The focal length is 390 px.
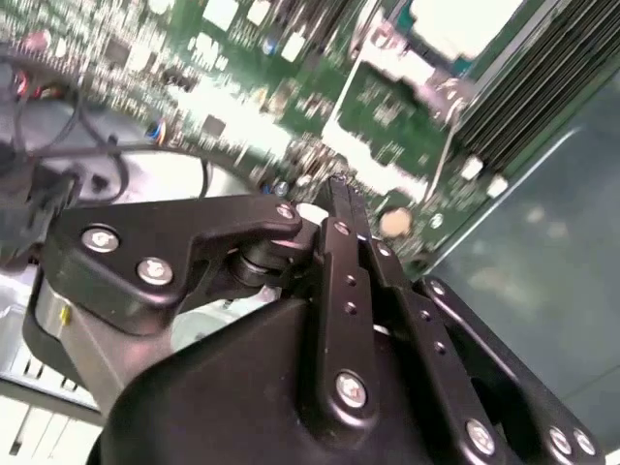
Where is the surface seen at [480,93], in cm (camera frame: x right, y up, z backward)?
(9.2, 7.3, -20.4)

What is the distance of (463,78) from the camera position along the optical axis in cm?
19.9

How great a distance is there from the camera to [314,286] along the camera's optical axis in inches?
3.70

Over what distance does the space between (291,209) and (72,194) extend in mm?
123

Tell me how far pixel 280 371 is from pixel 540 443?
0.054 m

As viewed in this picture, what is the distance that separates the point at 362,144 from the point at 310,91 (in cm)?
4.2

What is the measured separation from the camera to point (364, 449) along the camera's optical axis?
0.061m

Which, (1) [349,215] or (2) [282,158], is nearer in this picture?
(1) [349,215]

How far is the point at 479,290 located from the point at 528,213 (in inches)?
1.96

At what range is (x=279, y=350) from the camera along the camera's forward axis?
73mm

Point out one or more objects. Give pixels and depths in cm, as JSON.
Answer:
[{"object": "green motherboard", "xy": [382, 111], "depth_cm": 21.1}, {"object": "cpu", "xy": [455, 20], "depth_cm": 18.2}]

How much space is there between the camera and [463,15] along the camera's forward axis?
0.180 metres

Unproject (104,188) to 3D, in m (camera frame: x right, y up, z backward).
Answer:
(-0.128, 0.026, -0.240)

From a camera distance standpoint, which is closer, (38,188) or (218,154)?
(38,188)

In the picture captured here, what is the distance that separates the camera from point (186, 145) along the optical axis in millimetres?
220

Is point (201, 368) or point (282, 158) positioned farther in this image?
point (282, 158)

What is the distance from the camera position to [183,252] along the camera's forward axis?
0.079m

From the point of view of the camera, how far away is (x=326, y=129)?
8.54 inches
